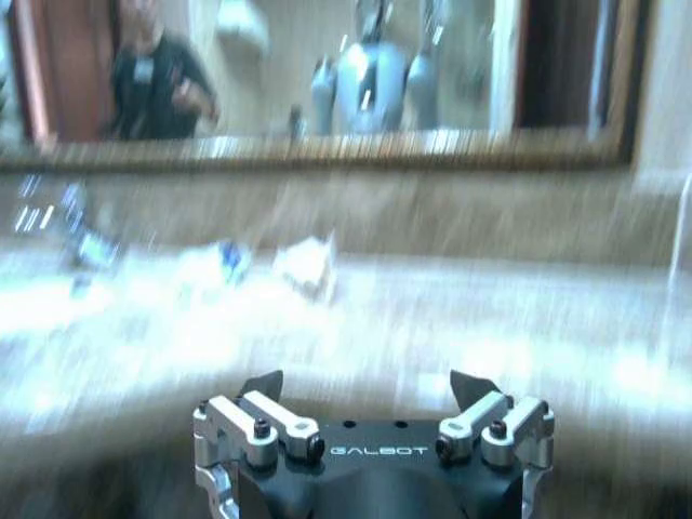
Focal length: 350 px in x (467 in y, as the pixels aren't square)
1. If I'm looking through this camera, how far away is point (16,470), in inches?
11.8 inches
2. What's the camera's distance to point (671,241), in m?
0.558 meters
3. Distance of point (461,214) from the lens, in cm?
63.8 centimeters
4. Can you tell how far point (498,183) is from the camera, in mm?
617 millimeters
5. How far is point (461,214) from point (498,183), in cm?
7.5 centimeters
